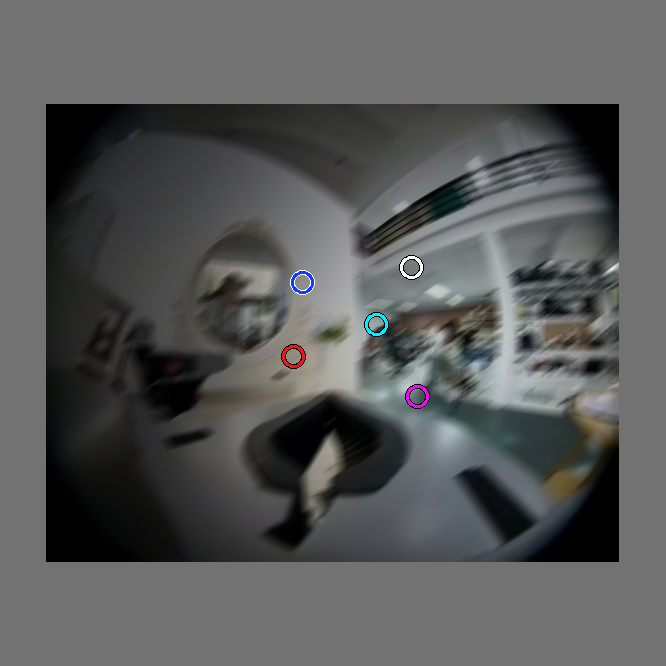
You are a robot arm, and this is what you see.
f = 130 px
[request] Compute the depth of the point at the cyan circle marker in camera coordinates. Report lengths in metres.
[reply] From where the picture was taken, the point at the cyan circle marker is about 4.50 meters away.
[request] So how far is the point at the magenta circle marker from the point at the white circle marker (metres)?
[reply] distance from the point at the magenta circle marker to the point at the white circle marker is roughly 2.60 meters
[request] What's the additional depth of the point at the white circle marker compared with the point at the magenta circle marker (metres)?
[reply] Compared with the point at the magenta circle marker, the point at the white circle marker is farther from the lens by 0.71 meters.
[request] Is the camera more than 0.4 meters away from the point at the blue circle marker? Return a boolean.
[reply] True
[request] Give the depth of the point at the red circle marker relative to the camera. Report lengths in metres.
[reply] From where the picture was taken, the point at the red circle marker is about 0.63 meters away.
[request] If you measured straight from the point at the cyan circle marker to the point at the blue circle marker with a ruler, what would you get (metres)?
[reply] As the crow flies, the point at the cyan circle marker to the point at the blue circle marker is 4.18 meters.
